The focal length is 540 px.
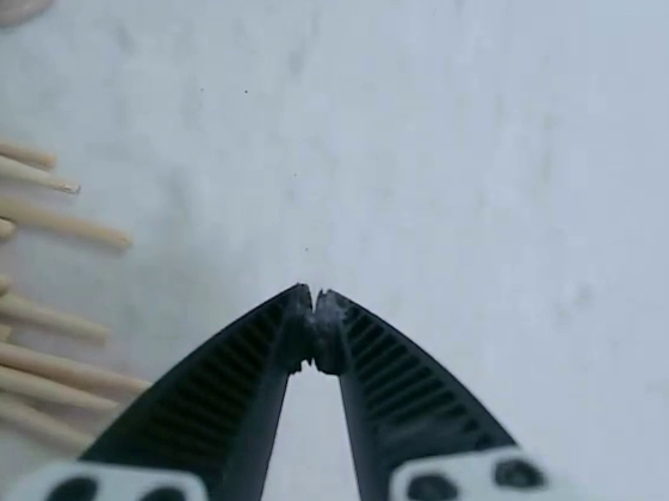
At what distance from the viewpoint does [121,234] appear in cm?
15.6

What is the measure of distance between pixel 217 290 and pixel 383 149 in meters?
0.073

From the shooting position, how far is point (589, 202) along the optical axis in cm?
20.3

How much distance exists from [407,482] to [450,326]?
10.2 centimetres

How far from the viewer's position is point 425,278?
175 millimetres

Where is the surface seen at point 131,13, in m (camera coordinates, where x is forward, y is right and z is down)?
(0.176, -0.066, -0.078)

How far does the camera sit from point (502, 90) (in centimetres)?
20.4

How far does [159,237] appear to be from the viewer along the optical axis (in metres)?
0.158

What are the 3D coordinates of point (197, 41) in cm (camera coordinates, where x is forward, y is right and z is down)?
(17.9, -4.6, -7.0)

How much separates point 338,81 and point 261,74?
0.086 feet

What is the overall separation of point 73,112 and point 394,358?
4.85 inches

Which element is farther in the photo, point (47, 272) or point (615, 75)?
point (615, 75)

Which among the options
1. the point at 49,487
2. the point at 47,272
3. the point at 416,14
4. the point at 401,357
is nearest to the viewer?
the point at 49,487

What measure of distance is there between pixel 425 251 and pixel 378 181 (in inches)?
1.08

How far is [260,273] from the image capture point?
0.162 meters

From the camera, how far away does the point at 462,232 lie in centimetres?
18.2

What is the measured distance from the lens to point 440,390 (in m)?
0.098

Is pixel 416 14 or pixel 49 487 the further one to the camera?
pixel 416 14

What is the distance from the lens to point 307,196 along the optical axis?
0.172m

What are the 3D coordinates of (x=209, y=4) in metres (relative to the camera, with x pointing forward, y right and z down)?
(0.184, -0.043, -0.084)

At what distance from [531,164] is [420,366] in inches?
4.76

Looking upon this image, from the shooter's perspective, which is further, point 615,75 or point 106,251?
point 615,75

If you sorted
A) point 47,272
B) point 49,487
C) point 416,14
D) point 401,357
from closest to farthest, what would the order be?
point 49,487, point 401,357, point 47,272, point 416,14
